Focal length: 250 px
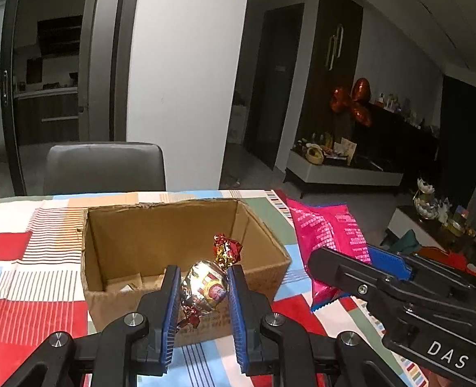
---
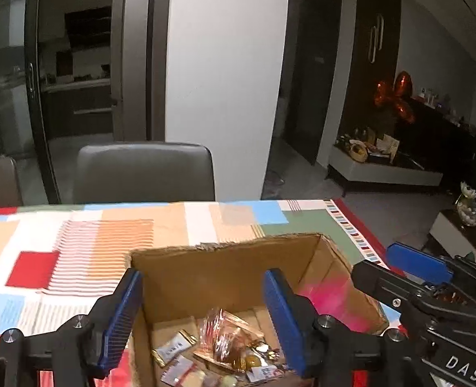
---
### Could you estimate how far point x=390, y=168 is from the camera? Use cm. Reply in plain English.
It's about 230.5 cm away.

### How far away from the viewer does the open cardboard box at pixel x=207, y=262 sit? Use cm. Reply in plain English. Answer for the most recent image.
26.2 cm, roughly.

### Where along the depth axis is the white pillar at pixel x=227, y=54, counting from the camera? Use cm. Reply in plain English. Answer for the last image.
The depth is 111.5 cm.

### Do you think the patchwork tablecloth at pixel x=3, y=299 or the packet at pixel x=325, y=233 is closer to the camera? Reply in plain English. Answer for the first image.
It's the packet.

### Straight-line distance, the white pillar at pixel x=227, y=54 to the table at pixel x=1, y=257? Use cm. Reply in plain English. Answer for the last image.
Somewhere around 122.2 cm.

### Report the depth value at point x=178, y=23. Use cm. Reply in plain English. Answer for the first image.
Roughly 107.7 cm.

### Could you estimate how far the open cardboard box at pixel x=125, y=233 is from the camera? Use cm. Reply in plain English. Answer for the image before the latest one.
Roughly 33.2 cm from the viewpoint.

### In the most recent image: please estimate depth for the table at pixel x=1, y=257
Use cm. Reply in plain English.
32.4 cm or so.

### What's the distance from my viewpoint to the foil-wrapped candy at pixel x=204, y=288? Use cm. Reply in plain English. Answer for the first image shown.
11.0 cm.

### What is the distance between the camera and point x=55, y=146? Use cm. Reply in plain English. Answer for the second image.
Roughly 255.0 cm from the viewpoint.

